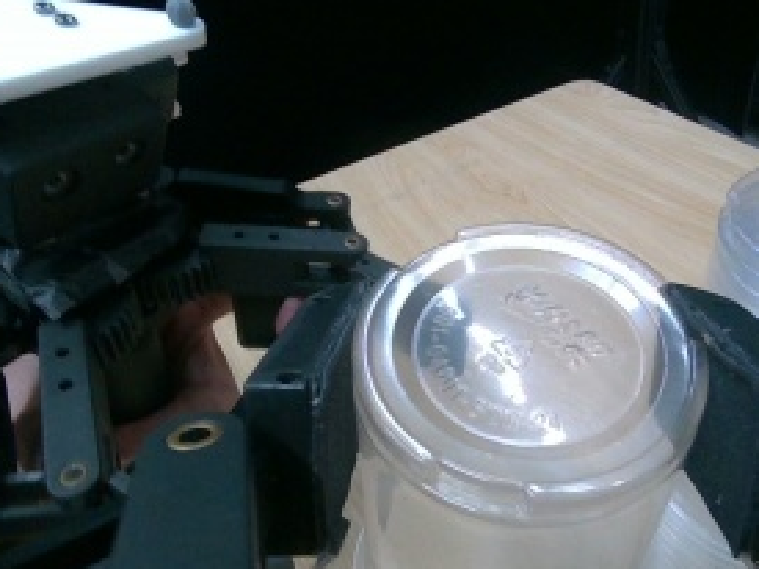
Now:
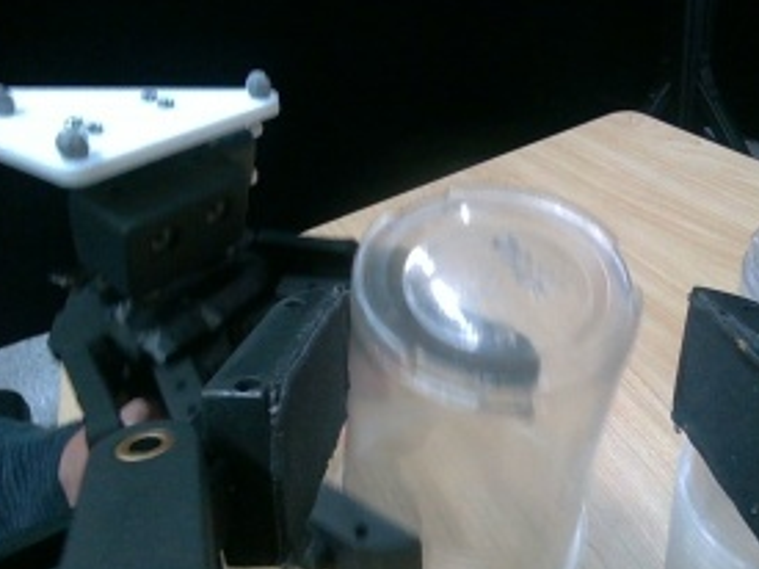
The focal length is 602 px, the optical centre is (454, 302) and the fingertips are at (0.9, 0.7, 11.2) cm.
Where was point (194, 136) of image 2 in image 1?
[101, 65]
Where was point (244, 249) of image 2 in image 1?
[160, 192]
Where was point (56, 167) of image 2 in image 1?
out of view
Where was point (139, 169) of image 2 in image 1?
[30, 98]
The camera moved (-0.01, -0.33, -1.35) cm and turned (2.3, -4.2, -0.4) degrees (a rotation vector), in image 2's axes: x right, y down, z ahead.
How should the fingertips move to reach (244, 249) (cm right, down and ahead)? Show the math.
Same point in image 1: (160, 192)
Lens distortion: too large to triangulate
Depth ≈ 20.1 cm
Right of the camera = (x - centre x) × depth / focal length = (244 - 454) × 20.1 / 602 = -7.0 cm
Down from the camera = (y - centre y) × depth / focal length = (249 - 302) × 20.1 / 602 = -1.8 cm
Offset = (right, down, depth) - fingertips = (-7.0, -1.8, 20.1) - (0.9, 0.7, 11.2) = (-7.9, -2.5, 8.9) cm
Between the fingers? no
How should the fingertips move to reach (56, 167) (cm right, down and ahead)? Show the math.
Same point in image 1: out of view, so can't triangulate
Depth ≈ 14.8 cm
Right of the camera = (x - centre x) × depth / focal length = (56 - 454) × 14.8 / 602 = -9.8 cm
Down from the camera = (y - centre y) × depth / focal length = (167 - 302) × 14.8 / 602 = -3.3 cm
Offset = (right, down, depth) - fingertips = (-9.8, -3.3, 14.8) - (0.9, 0.7, 11.2) = (-10.7, -4.0, 3.6) cm
Between the fingers? no
